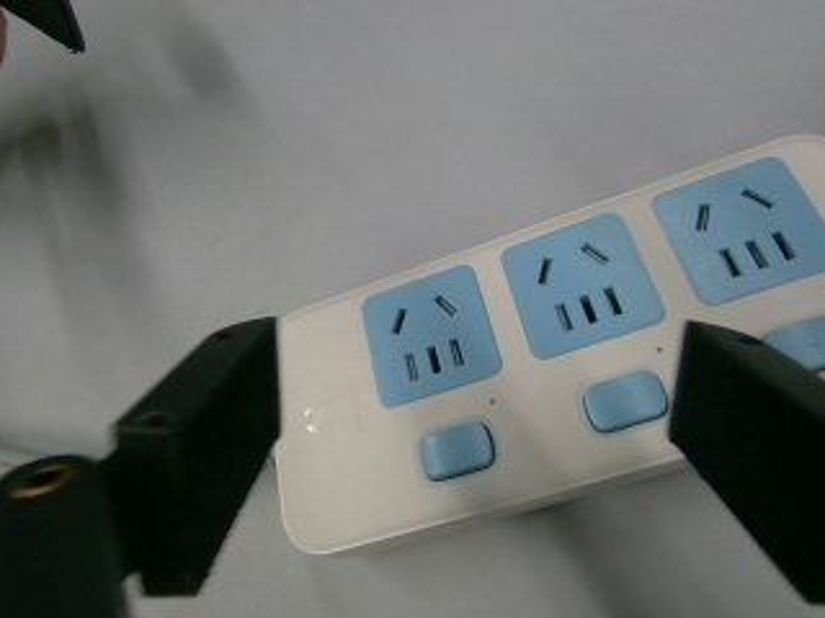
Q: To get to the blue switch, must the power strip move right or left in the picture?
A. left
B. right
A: A. left
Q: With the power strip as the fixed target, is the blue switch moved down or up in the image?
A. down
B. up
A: B. up
